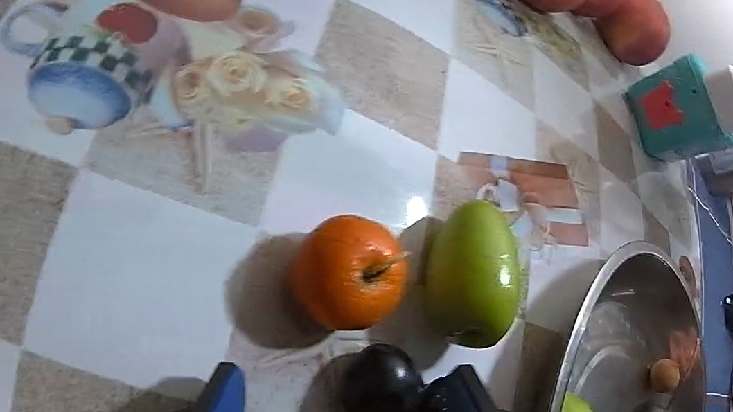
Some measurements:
what depth is the orange at pixel (348, 272) at
No need to be exact. Answer in a sentence.
Its depth is about 5 inches.
How far away from the viewer does the green fruit at pixel (472, 284) sit? No need to be exact. Tell me briefly.
6 inches from the camera.
Width of the orange at pixel (348, 272) greater than 0.7 inches? (Y/N)
Y
how long is the thing, the green fruit at pixel (472, 284)
No need to be exact. Tell me briefly.
Estimated 2 inches.
